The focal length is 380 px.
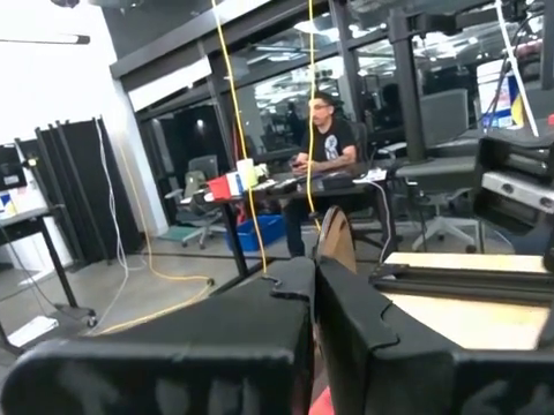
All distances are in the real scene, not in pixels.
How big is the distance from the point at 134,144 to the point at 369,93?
343.8 cm

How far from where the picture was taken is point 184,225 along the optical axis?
558.6 cm

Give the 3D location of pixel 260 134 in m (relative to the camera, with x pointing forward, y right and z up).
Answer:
(4.375, -0.195, 0.854)

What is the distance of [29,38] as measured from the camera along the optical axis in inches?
167.20

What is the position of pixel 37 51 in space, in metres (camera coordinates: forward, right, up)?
(4.570, -2.939, 1.919)

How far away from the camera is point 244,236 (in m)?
3.633

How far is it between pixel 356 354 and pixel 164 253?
506.5 cm

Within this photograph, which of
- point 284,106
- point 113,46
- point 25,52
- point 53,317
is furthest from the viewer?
point 113,46

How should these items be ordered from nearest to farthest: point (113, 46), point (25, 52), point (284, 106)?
point (284, 106), point (25, 52), point (113, 46)

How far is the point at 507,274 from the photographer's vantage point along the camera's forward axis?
0.611 metres

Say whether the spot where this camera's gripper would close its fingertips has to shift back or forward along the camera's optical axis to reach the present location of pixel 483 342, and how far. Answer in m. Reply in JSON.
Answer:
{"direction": "forward", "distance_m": 0.379}

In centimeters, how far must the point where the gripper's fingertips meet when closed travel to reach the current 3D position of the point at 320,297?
1.9

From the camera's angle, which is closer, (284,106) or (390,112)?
(390,112)

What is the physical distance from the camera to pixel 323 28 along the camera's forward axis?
362.8 centimetres

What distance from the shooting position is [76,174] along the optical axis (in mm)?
4686

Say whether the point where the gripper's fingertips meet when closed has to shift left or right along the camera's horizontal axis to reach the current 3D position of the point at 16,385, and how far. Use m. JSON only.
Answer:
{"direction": "left", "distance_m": 0.036}

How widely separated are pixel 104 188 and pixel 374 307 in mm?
5372

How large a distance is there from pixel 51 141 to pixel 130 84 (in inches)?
50.98

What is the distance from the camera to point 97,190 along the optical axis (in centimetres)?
484.7

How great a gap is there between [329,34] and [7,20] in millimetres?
3524

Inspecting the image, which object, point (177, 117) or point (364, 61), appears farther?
point (177, 117)

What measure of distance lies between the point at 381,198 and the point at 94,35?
465.1cm

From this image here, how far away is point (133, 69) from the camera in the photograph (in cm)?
491.3

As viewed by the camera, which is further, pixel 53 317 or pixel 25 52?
pixel 25 52

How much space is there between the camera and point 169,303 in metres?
3.234

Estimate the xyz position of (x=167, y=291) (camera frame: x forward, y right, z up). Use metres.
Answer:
(3.520, -1.029, -0.791)

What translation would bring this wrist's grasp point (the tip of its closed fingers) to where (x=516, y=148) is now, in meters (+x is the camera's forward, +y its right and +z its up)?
(0.099, 0.124, 0.054)
